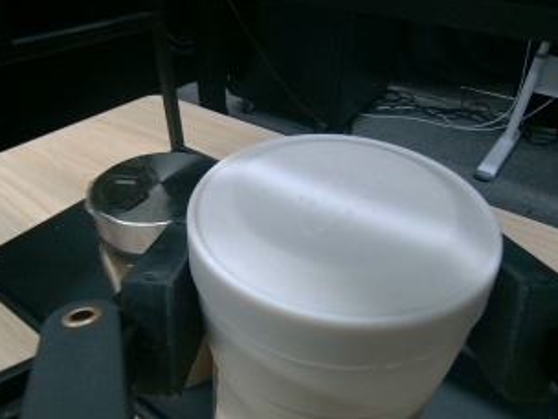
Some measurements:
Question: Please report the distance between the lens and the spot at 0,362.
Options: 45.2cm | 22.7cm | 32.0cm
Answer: 22.7cm

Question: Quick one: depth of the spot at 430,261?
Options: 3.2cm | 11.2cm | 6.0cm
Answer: 6.0cm

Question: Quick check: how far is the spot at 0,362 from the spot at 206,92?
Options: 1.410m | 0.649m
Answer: 1.410m

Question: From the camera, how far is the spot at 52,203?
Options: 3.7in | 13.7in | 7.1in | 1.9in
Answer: 13.7in

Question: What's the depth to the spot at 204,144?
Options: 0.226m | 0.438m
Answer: 0.438m

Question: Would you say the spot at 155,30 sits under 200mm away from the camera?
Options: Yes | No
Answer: No

